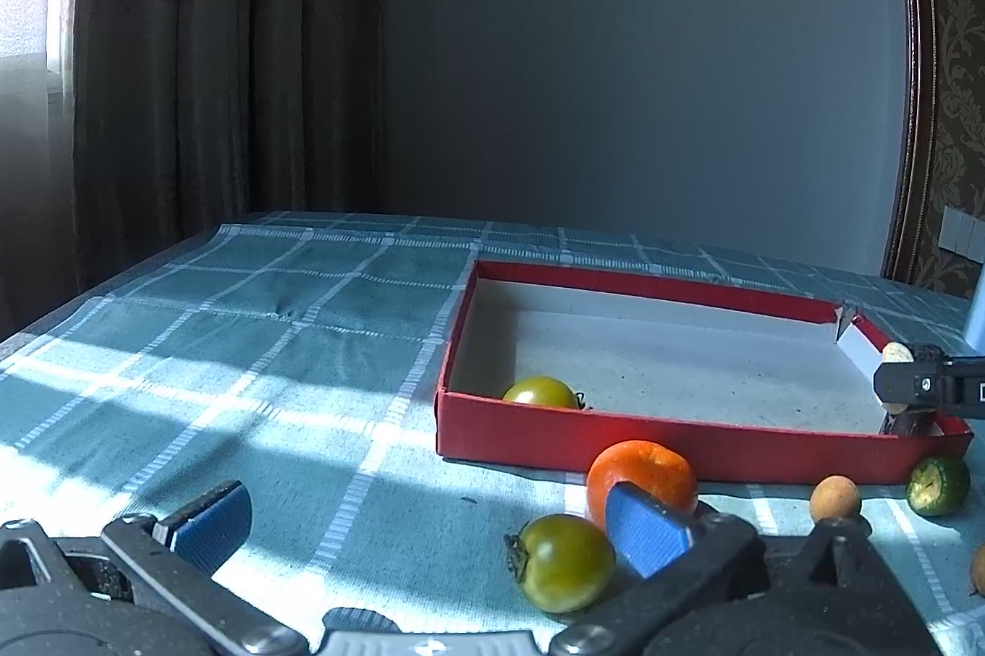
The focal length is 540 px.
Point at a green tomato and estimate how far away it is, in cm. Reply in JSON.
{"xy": [542, 389], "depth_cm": 22.9}
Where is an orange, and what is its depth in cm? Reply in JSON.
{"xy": [646, 464], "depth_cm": 18.4}
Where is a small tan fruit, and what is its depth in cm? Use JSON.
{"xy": [835, 497], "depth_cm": 17.5}
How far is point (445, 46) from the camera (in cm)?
113.3
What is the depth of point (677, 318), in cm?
36.6
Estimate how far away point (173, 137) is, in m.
0.759
